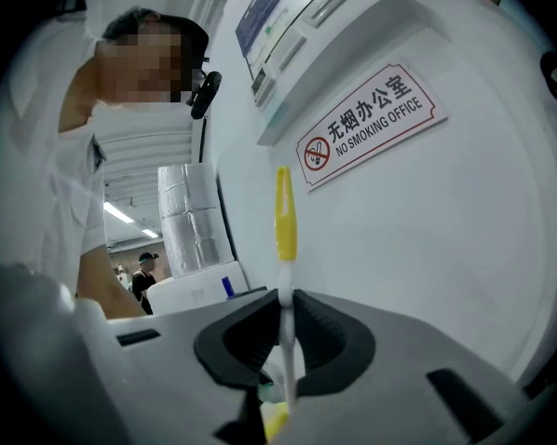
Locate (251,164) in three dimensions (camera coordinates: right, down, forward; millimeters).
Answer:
(-97, -210, 485)

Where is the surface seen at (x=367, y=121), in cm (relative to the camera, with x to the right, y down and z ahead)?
(12.8, -14.9, 15.6)

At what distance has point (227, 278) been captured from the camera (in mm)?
583

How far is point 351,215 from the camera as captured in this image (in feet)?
0.696

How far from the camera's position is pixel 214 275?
0.671 m

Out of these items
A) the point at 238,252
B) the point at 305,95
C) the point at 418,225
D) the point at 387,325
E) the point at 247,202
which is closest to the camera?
the point at 387,325

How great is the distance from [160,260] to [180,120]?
211.49 inches

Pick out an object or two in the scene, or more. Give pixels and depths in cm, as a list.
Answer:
- brush (284, 216): 11.0 cm

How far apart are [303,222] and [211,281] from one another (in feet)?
1.978

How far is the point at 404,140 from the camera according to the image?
123mm

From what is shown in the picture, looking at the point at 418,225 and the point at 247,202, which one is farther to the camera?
the point at 247,202

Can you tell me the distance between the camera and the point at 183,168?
2.560ft

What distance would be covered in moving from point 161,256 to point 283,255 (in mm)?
6489

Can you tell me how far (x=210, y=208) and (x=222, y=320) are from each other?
851 millimetres

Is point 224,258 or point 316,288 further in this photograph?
point 224,258

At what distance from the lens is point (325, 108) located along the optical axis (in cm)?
20.9

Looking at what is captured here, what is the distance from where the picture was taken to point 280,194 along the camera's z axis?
4.46 inches

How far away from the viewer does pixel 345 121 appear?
186 mm
